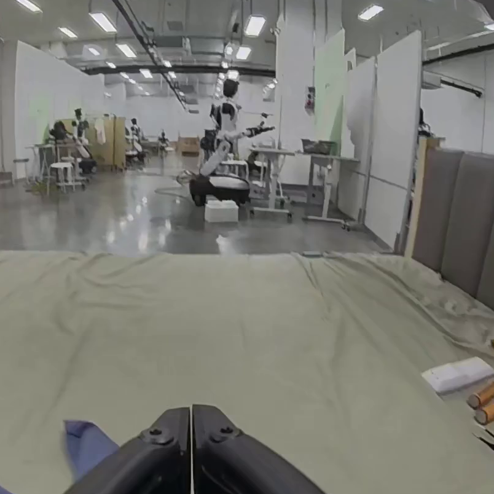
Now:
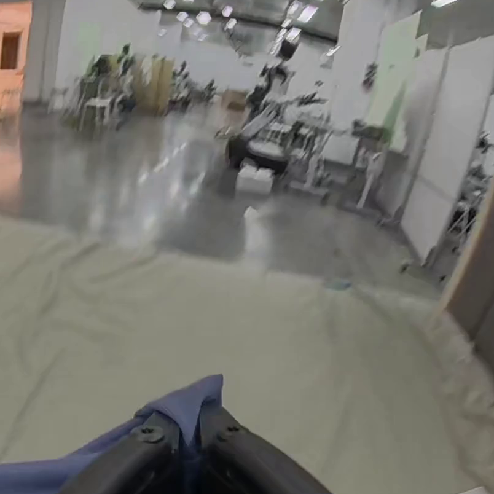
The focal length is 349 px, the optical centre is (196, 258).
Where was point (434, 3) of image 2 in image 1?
[361, 18]
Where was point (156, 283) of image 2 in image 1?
[160, 272]
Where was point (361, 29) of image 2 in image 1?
[295, 56]
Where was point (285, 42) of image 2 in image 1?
[227, 81]
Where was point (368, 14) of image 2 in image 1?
[299, 41]
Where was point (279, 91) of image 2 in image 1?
[229, 127]
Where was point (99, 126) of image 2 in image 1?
[65, 188]
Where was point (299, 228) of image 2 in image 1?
[271, 244]
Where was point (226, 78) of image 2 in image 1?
[176, 127]
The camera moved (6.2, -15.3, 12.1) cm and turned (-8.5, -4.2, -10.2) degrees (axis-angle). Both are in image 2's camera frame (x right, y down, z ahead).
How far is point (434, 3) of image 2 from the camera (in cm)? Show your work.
In image 1: (361, 18)
Lens distortion: too large to triangulate
Depth ~ 433.3 cm
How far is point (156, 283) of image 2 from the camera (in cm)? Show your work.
In image 1: (160, 272)
Lens distortion: small
With the camera's turn undone = (160, 272) rotated by (8.5, 4.2, 10.2) degrees = (188, 216)
Disparity in y = 216 - 283 = -67 px
Pixels from centre = 216 - 258 = -42 px
Depth = (focal length * move down - pixels from centre * move ahead) / disparity = (349 * (-15.3) - (-42) * 12.1) / (-67) = (-5339.7 - (-508.2)) / (-67) = -4831.5 / (-67) = 72.1 cm
